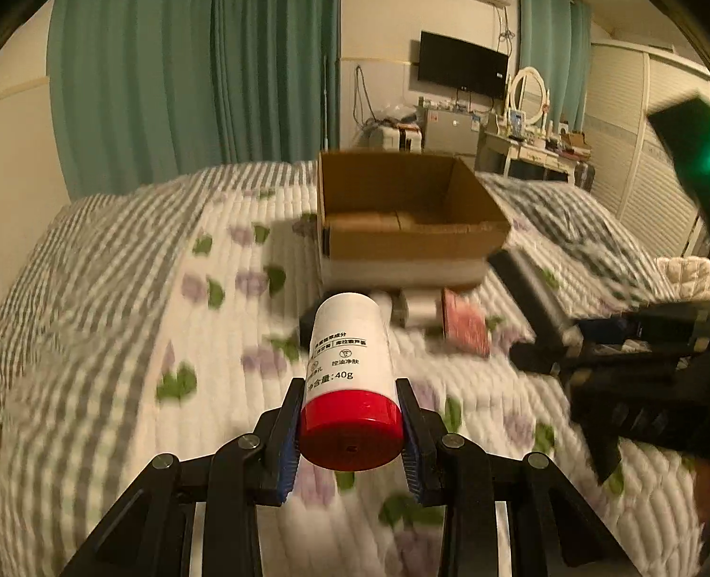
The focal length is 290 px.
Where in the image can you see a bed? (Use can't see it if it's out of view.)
(122, 320)

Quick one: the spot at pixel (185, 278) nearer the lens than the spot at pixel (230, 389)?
no

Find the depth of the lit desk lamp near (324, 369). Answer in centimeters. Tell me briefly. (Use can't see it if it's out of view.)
can't see it

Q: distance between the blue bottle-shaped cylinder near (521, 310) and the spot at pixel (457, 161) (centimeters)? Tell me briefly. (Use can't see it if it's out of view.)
can't see it

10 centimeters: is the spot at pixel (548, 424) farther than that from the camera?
yes

